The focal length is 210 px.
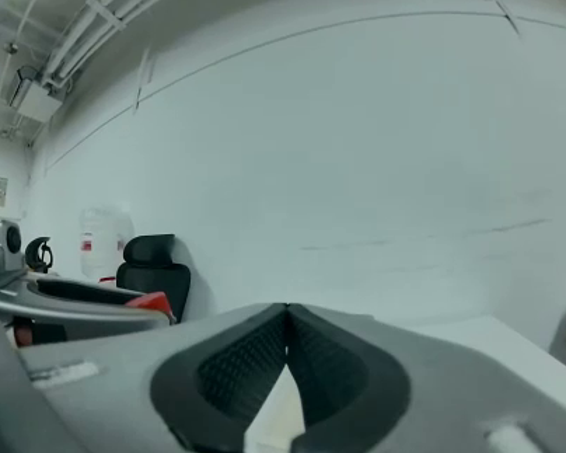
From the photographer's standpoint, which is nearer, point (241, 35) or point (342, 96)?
point (342, 96)

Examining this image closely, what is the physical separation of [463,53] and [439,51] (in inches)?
4.71

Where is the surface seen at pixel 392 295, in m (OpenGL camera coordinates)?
(0.399, -0.260, -0.719)

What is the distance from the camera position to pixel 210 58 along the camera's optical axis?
101.9 cm

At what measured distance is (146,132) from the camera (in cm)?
117.7

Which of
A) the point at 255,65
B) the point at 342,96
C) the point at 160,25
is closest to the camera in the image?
the point at 342,96

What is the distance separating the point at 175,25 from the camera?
1.205 metres

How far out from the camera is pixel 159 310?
122mm

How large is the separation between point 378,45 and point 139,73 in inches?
68.21

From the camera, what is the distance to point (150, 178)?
3.726 feet

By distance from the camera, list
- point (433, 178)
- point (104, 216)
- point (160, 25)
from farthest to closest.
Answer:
point (160, 25) → point (104, 216) → point (433, 178)

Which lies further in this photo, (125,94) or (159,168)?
(125,94)

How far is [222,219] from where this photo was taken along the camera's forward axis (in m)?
0.954

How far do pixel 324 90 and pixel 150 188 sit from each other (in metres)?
1.097

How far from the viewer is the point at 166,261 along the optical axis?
958 millimetres

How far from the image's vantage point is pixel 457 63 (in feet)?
1.962

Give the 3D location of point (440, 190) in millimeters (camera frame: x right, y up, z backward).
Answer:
(579, 120, -659)

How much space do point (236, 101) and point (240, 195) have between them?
0.494m

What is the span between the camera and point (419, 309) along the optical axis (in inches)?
26.99

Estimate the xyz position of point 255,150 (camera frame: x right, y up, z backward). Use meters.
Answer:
(-0.125, 0.337, -0.903)

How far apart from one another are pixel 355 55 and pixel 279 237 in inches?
35.38

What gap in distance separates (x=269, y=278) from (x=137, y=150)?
47.04 inches

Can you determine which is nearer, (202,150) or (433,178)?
(433,178)
